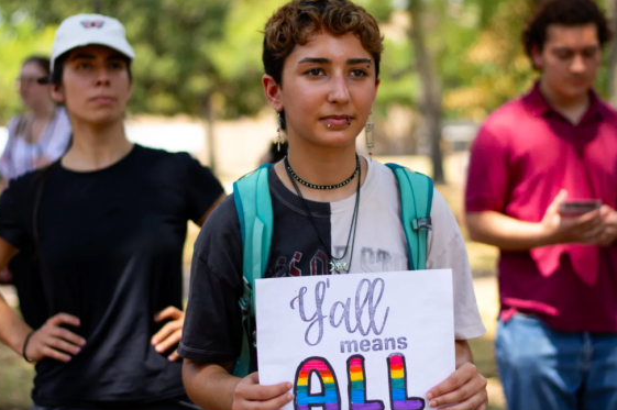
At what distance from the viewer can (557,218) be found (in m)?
3.40

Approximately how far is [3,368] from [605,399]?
5.57 meters

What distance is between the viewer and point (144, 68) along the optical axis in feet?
118

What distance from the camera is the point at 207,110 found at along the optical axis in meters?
40.0

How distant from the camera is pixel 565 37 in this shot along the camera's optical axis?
378cm

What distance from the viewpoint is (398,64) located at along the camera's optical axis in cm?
4300

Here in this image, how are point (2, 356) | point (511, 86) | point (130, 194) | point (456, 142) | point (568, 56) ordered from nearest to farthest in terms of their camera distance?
point (130, 194)
point (568, 56)
point (2, 356)
point (511, 86)
point (456, 142)

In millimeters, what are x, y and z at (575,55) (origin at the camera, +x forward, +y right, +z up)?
(3757, 1218, 682)

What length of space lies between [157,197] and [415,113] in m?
59.3

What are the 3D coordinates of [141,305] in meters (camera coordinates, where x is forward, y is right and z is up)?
(3.11, -0.63, -0.38)

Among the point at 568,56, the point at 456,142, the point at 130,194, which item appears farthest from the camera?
the point at 456,142

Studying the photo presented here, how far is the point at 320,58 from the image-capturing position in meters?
2.26

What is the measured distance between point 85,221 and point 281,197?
1.10 metres

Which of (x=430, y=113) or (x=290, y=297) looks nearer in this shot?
(x=290, y=297)

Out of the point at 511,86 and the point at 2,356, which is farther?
the point at 511,86

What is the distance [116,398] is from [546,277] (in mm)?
1904

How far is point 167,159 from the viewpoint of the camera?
10.9ft

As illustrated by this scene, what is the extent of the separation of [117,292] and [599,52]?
2.43 meters

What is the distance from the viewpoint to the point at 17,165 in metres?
6.03

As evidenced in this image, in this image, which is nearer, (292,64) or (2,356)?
(292,64)

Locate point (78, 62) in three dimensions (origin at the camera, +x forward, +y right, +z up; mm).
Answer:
(3358, -933, 580)

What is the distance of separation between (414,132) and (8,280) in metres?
60.5

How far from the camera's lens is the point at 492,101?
2297cm
